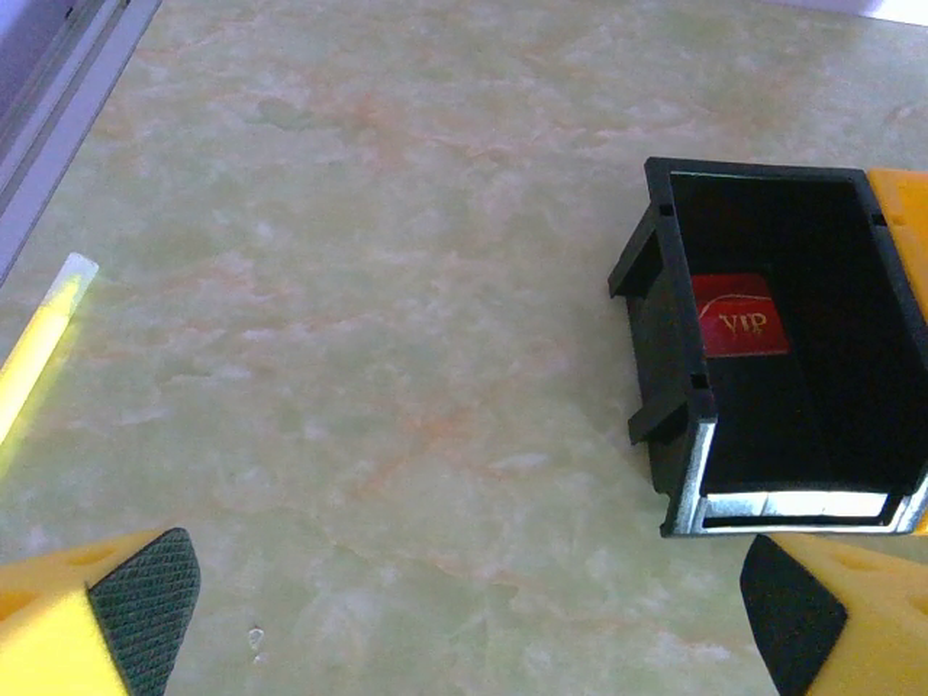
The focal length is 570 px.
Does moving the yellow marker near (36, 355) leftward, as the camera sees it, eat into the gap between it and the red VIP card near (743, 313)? no
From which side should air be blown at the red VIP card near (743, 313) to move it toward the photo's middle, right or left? right
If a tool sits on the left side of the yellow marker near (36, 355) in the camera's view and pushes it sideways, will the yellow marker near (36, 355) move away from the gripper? no
